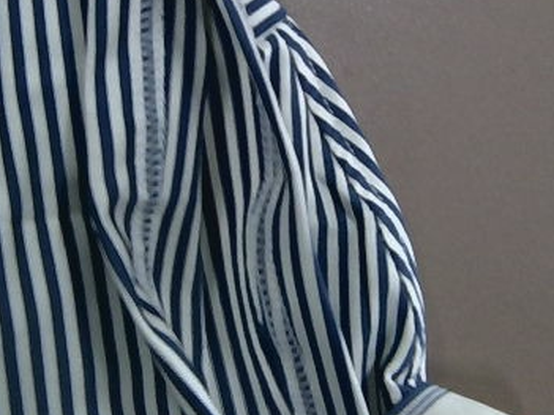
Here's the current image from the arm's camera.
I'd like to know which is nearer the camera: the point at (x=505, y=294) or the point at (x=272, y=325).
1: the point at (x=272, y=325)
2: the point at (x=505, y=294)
1: the point at (x=272, y=325)
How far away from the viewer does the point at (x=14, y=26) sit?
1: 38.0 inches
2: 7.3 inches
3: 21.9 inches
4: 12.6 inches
2: 7.3 inches
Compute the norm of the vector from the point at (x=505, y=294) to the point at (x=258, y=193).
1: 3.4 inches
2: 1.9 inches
1: 3.4 inches
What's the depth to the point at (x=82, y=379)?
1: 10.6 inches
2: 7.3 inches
2: 7.3 inches
